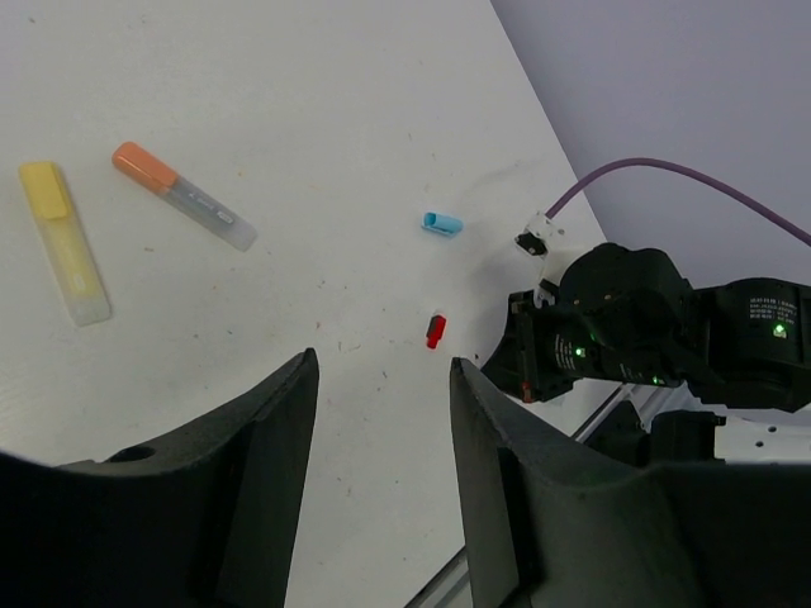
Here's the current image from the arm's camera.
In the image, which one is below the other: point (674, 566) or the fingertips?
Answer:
Point (674, 566)
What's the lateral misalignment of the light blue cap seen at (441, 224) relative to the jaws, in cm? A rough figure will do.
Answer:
Right: 4 centimetres
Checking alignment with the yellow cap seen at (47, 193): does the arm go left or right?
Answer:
Left
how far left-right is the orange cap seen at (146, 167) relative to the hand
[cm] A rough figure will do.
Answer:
Left: 19 centimetres
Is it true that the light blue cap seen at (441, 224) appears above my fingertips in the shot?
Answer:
Yes
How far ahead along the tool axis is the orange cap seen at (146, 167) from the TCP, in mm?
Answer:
239 millimetres
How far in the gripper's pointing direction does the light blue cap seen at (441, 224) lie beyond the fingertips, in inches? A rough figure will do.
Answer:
13 inches
